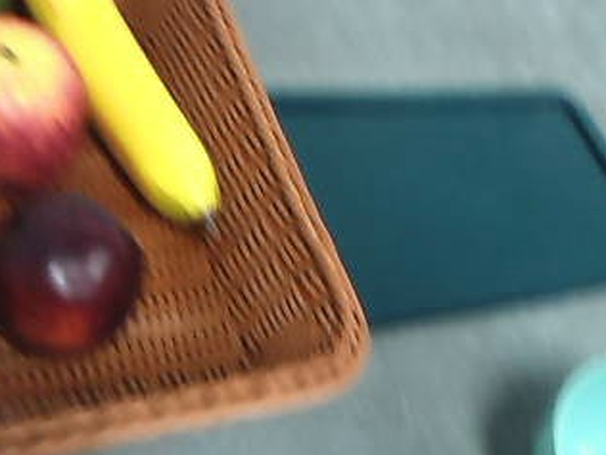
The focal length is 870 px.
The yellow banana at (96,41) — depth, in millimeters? 407 millimeters.
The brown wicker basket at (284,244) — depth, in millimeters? 396 millimeters.
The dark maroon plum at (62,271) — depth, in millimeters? 327 millimeters.
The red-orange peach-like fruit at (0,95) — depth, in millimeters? 349 millimeters.
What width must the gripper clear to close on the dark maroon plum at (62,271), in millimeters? 56 millimeters.
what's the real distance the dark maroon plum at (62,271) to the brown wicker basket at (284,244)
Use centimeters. 10.5 centimeters.
